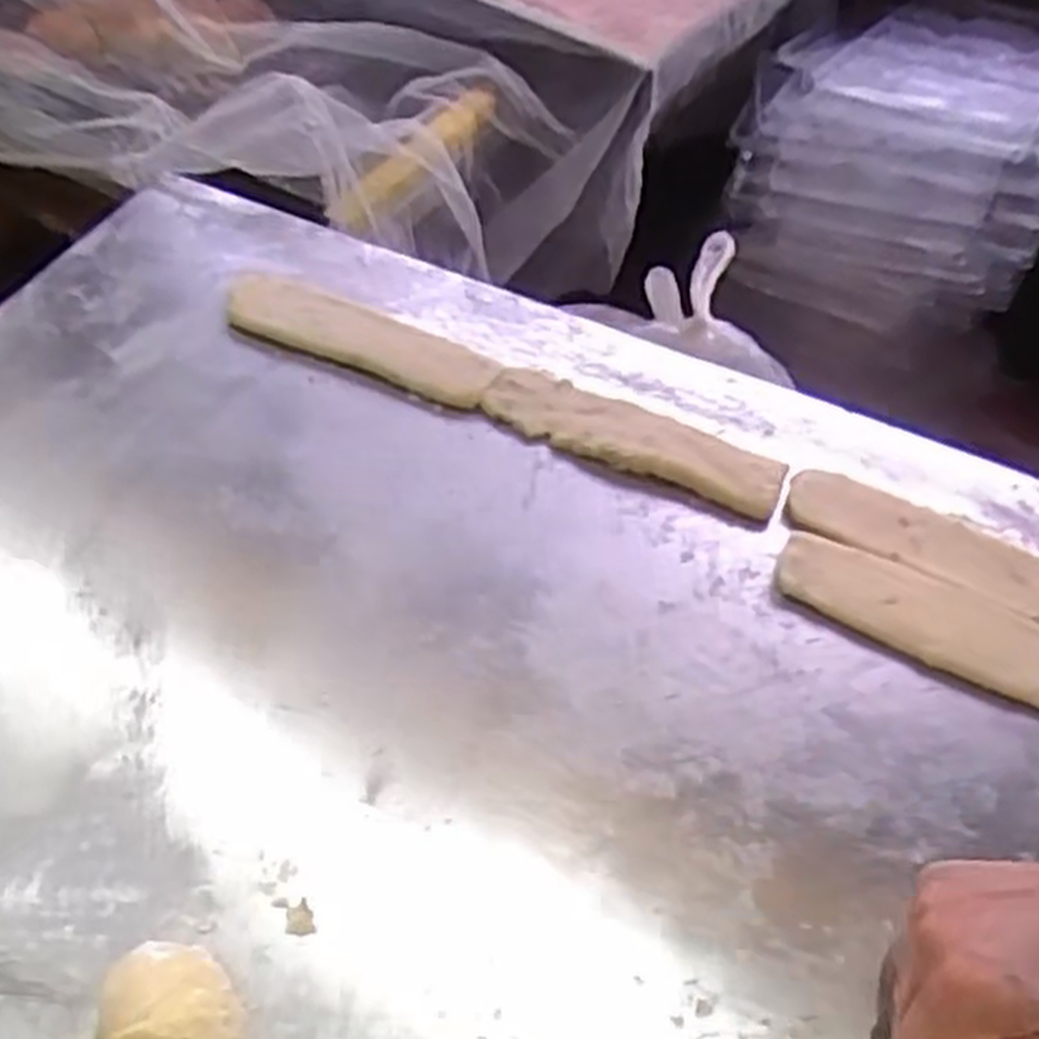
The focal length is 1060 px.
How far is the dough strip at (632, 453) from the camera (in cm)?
68.9
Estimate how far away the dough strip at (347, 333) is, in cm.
72.3
